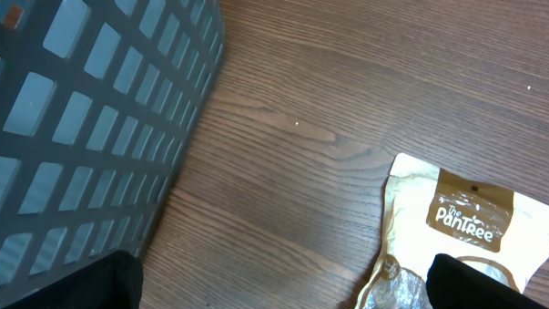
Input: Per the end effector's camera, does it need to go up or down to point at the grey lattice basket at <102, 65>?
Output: up
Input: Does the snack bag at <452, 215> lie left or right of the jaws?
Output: right
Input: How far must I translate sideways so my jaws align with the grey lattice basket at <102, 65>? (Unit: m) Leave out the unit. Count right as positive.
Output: -0.091
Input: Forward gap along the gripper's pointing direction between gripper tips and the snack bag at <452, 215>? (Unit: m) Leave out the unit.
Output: 0.155
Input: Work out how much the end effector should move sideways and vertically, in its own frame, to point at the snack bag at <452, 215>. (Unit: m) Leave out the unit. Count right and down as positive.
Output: (0.164, 0.091)
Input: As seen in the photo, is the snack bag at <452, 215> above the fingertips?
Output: yes
